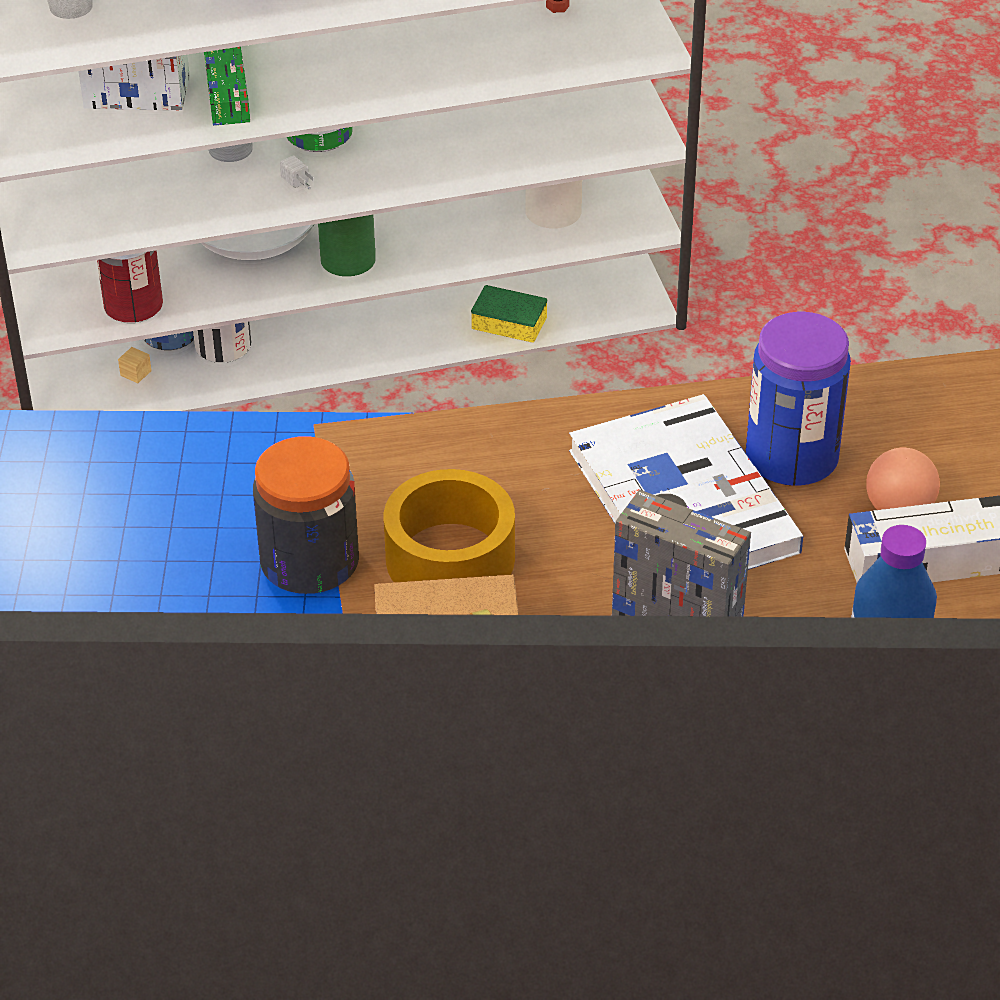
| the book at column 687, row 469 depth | 200 centimeters |
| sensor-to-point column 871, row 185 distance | 358 centimeters |
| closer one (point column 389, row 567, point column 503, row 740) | point column 503, row 740 |
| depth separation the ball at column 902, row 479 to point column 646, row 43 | 116 centimeters |
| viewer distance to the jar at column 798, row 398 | 194 centimeters |
